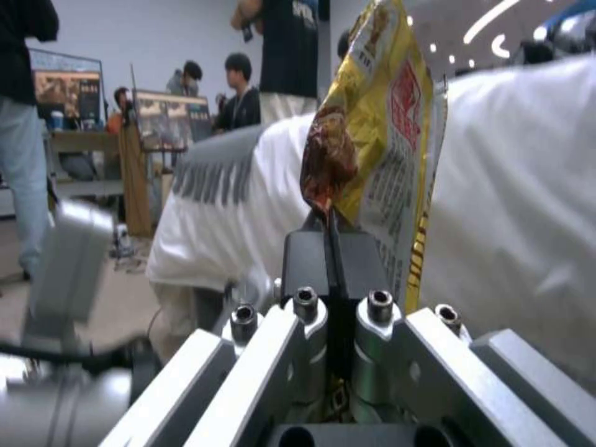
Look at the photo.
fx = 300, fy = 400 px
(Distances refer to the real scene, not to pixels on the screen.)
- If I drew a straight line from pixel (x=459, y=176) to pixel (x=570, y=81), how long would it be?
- 0.127 metres.
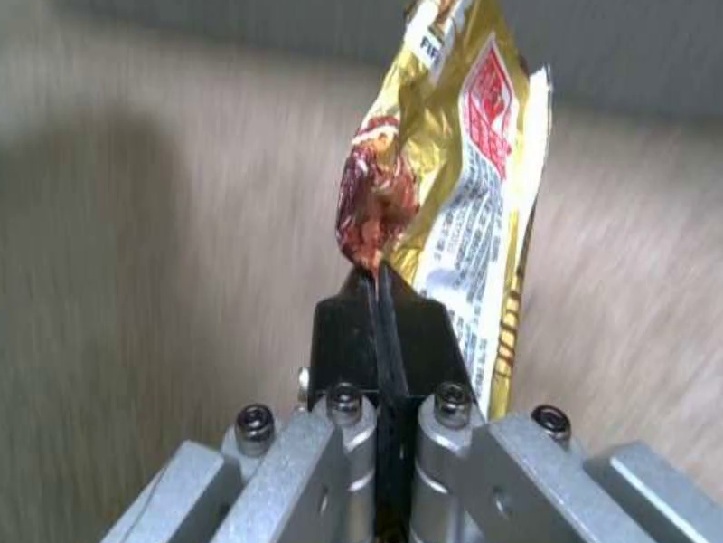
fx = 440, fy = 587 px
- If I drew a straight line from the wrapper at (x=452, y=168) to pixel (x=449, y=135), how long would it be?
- 0.009 metres.
